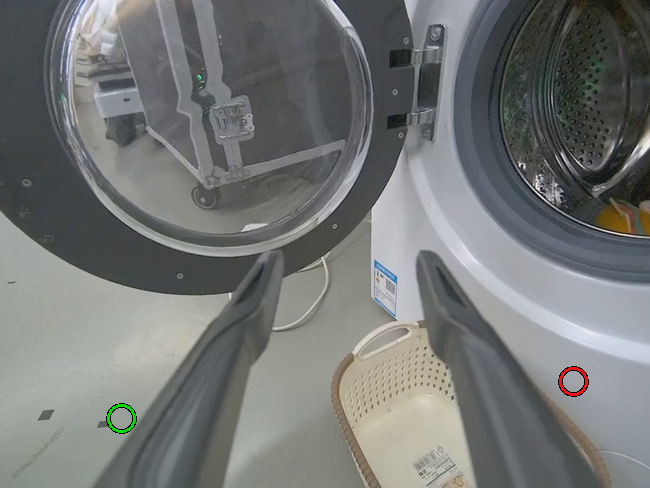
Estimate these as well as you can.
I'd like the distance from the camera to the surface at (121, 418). 59.0 cm
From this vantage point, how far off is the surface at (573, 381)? 37.7 cm
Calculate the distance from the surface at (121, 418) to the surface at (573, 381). 70.4 cm
